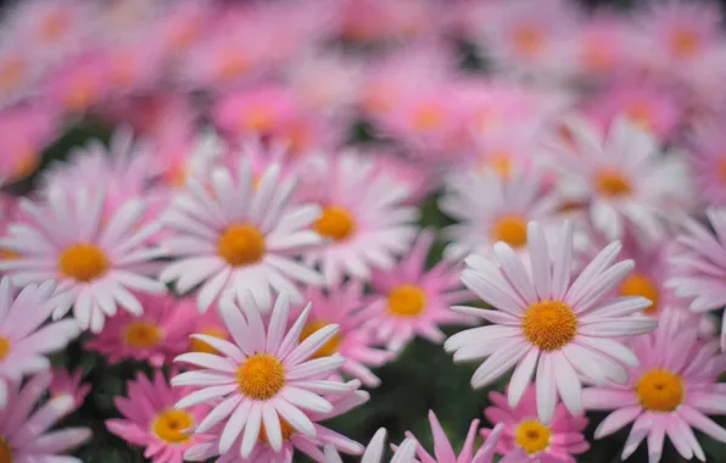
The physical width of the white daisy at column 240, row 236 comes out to 1.8 in.
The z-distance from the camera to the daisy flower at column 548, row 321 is 11.3 in.
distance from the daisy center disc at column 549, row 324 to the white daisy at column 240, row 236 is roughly 3.8 in
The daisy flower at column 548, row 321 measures 2.0 in across.
